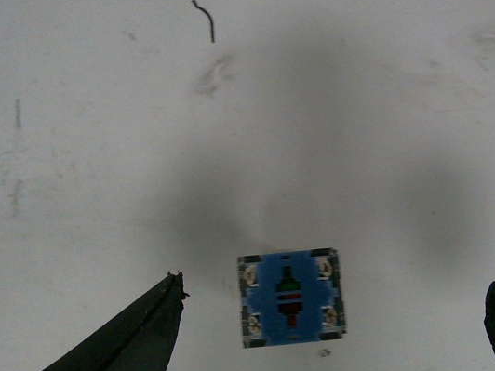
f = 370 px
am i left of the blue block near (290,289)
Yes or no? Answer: no
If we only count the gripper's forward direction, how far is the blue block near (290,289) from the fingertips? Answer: approx. 0.016 m
